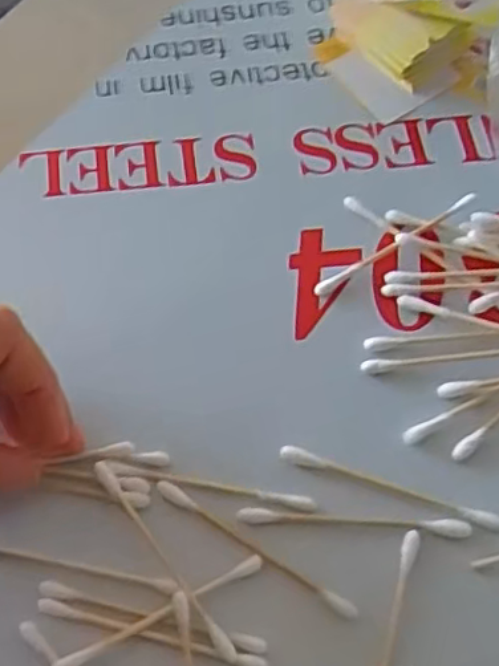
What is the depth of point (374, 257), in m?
0.290
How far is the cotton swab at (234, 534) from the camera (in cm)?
25.0
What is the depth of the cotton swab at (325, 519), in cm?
25.2
